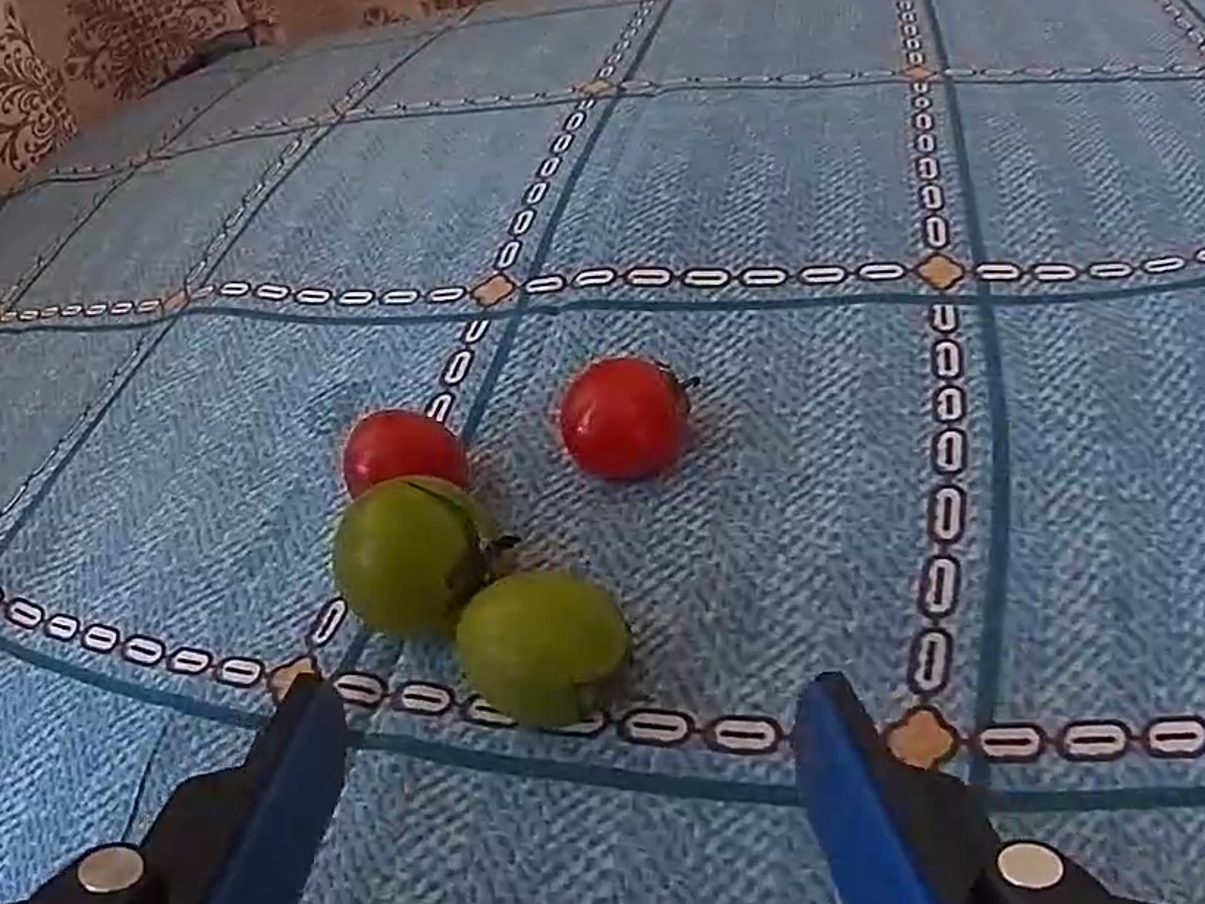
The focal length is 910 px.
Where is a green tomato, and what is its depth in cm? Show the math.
Location: (543, 639)
Opposite edges: (468, 603), (609, 682)
Size in pixels = √((609 − 468)² + (682 − 603)²) = 162 px
Real size ≈ 2.9 cm
Depth = focal length × real size / size in pixels = 910 × 2.9 / 162 = 16.3 cm
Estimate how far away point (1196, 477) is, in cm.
15.5
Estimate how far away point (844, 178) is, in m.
0.252
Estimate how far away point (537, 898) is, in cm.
14.1
